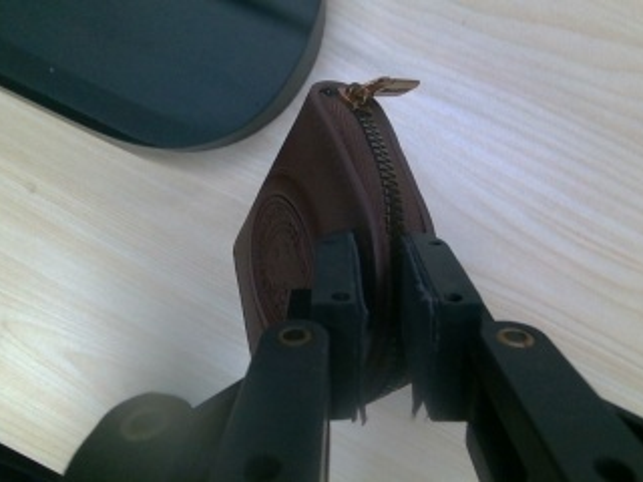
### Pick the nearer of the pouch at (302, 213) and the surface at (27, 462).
The pouch at (302, 213).

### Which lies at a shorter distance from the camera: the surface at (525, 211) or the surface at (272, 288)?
The surface at (272, 288).

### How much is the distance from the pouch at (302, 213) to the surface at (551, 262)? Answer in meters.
0.158 metres.

